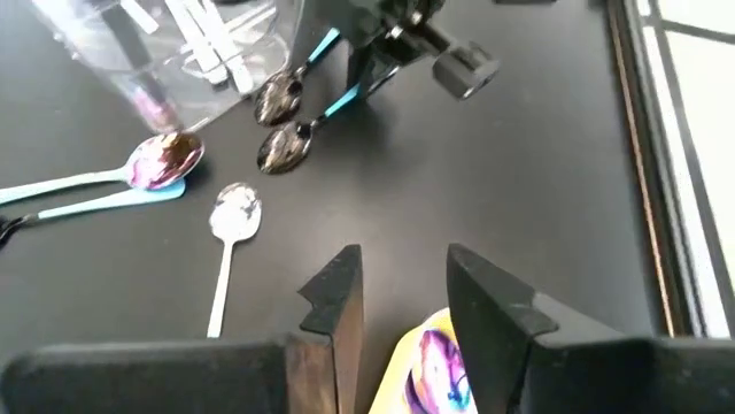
Please tell me the depth of the iridescent spoon at (442, 357) as seen from the camera. I need it in m. Leave out the unit.
Answer:
0.276
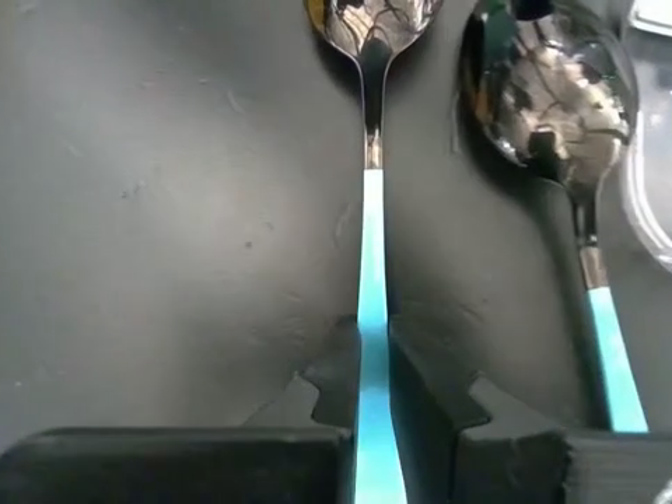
Please tell me the depth of the dark-headed spoon at (368, 84) as seen from the camera. I need it in m. Leave out the unit.
Answer:
0.100
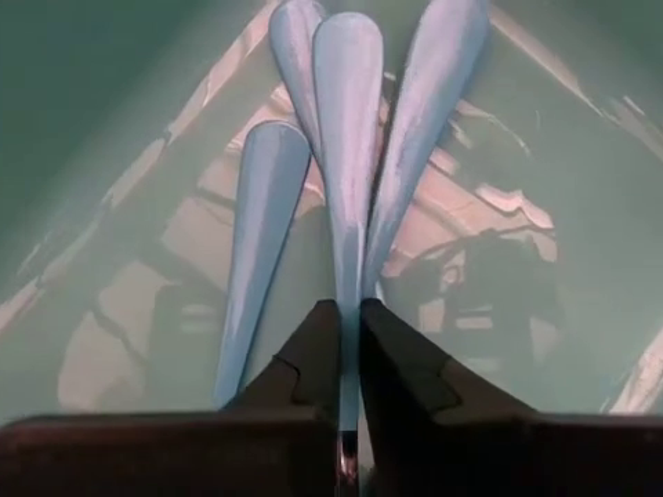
Please tell me the depth of point (247, 134) as seen from the camera. I need it in m. Leave out the unit.
Answer:
0.132
